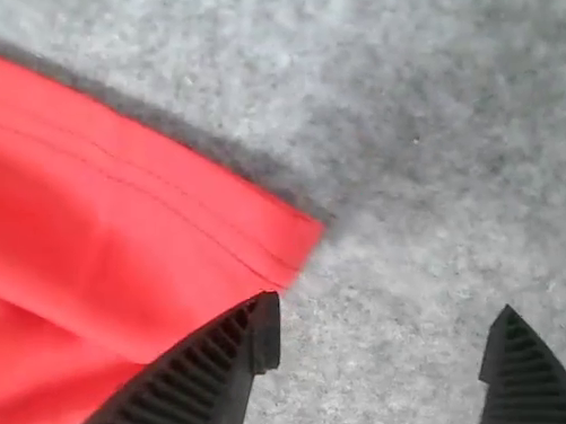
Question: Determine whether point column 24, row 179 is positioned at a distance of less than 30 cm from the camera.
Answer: yes

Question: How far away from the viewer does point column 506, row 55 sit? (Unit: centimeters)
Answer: 11.8 cm, roughly.

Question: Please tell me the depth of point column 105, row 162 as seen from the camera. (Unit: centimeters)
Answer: The depth is 13.1 cm.

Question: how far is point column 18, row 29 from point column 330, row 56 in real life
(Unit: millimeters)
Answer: Just about 74 mm.

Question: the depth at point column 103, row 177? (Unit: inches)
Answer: It's roughly 5.2 in from the lens.

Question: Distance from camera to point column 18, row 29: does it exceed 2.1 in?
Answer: yes

